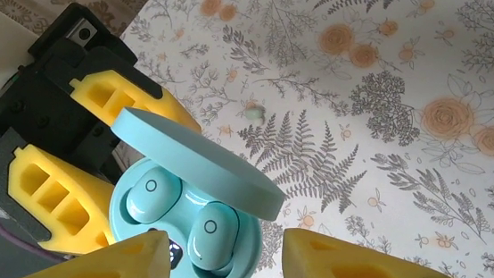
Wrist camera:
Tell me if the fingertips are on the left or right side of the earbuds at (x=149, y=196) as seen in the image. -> Right.
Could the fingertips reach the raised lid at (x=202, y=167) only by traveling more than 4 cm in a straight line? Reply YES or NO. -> NO.
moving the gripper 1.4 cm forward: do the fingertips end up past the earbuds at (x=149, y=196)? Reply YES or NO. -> NO.
